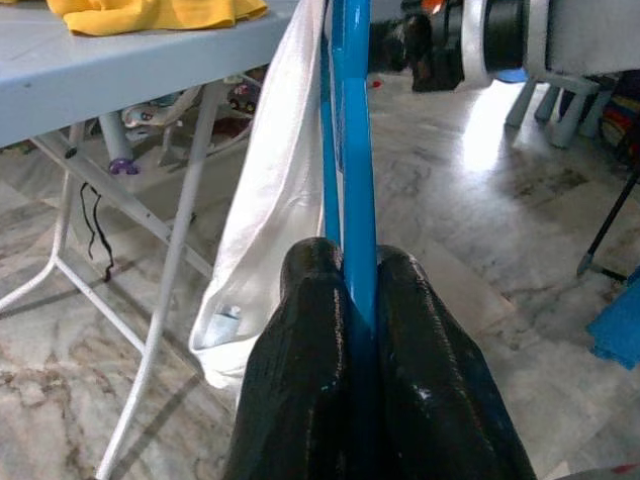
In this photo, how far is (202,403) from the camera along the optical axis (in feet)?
2.864

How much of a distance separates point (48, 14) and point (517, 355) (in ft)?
3.579

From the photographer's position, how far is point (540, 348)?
1025mm

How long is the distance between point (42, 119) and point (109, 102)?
4.9 cm

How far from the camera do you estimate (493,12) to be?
241 mm

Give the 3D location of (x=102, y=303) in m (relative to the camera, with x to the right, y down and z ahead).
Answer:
(-0.458, 0.135, 0.867)

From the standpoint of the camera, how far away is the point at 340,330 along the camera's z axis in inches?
2.55

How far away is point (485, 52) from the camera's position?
251mm

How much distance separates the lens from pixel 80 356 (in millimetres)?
941

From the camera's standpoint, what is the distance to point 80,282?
2.969ft

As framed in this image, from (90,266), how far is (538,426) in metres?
1.179

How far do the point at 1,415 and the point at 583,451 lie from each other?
46.98 inches

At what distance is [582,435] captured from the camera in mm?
865

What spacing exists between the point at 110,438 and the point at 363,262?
935 millimetres

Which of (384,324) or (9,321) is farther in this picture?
(9,321)

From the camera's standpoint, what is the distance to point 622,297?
36.25 inches

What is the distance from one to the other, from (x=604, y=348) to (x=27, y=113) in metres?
1.186

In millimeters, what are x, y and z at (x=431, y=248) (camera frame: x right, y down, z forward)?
(354, 27, 1302)

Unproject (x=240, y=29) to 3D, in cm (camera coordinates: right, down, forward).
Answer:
(-7.5, -19.8, 38.5)

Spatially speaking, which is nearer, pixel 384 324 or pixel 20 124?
pixel 384 324

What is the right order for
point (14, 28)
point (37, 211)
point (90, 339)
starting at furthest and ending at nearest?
point (37, 211) → point (90, 339) → point (14, 28)

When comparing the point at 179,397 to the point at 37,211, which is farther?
the point at 37,211

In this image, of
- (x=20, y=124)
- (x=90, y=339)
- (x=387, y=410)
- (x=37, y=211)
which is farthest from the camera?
(x=37, y=211)
